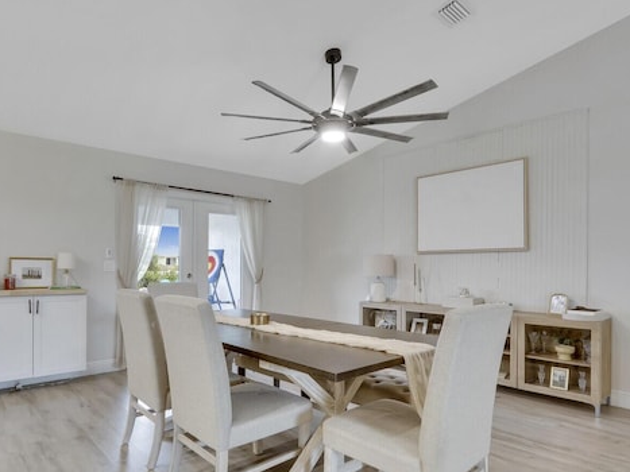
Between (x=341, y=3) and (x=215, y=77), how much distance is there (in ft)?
4.10

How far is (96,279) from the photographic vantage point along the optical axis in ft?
14.1

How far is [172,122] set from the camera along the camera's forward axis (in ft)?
13.7

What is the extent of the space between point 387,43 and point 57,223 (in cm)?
360

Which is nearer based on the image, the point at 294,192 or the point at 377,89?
the point at 377,89

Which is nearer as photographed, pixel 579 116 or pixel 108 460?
pixel 108 460

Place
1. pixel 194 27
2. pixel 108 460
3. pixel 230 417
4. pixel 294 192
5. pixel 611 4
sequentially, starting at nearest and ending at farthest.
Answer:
pixel 230 417
pixel 108 460
pixel 194 27
pixel 611 4
pixel 294 192

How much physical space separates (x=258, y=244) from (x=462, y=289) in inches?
105

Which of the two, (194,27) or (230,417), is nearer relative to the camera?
(230,417)

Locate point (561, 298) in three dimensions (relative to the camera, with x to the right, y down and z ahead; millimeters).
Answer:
(2199, 566, 3888)

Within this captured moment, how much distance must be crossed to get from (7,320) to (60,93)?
2027 millimetres

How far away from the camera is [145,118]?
403 cm

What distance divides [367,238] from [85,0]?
13.1 feet

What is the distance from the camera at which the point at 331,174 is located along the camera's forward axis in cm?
606

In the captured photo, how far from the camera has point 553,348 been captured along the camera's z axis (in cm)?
393

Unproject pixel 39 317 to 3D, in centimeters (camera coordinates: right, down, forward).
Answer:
(-252, 75, 362)

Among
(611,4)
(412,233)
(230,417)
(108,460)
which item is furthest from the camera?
(412,233)

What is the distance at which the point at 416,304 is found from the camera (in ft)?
15.7

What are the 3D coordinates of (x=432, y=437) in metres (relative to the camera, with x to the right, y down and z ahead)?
(0.43, 0.75, 1.56)

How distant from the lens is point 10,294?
136 inches

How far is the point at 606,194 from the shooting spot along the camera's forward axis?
3.80m

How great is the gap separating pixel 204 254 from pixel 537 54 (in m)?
4.19

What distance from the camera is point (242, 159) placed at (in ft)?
17.2
